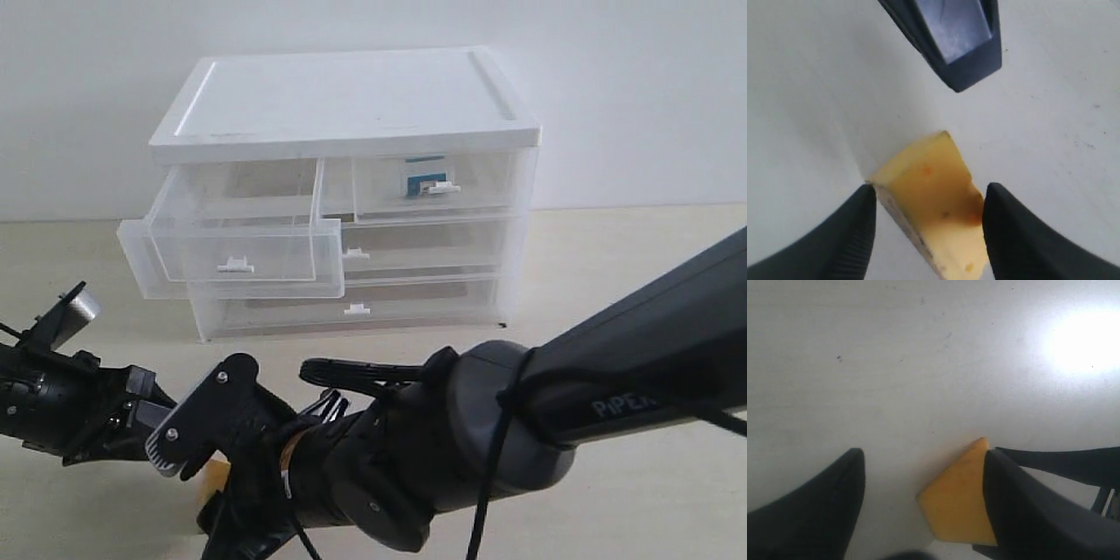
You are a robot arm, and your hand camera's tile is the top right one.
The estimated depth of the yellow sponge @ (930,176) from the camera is 114 mm.
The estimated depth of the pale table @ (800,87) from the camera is 162 mm.
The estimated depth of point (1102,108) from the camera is 176 mm.
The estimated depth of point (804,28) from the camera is 179 mm.
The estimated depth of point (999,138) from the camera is 161 mm.
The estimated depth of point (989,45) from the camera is 94 mm.
